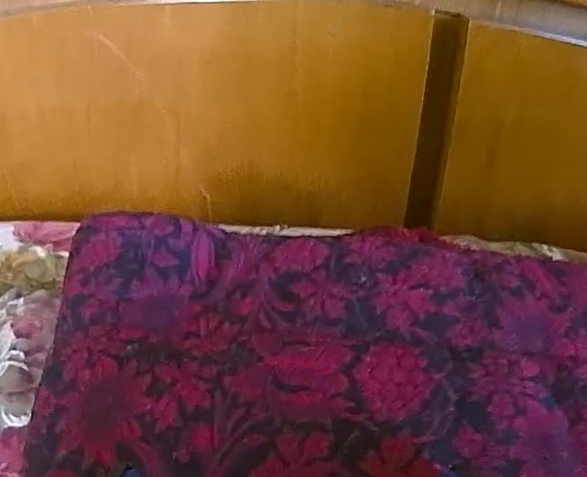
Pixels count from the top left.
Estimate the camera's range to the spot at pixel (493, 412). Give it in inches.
Looks like 5.2 in.
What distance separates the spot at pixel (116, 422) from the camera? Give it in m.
It's roughly 0.133 m from the lens.
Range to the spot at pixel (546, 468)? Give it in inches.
The camera is 4.7 in from the spot at pixel (546, 468).
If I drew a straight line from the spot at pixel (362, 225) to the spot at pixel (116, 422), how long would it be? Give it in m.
About 0.251 m, straight-line.
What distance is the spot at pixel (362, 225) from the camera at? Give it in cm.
36.2 cm.
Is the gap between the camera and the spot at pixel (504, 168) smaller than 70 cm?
Yes.
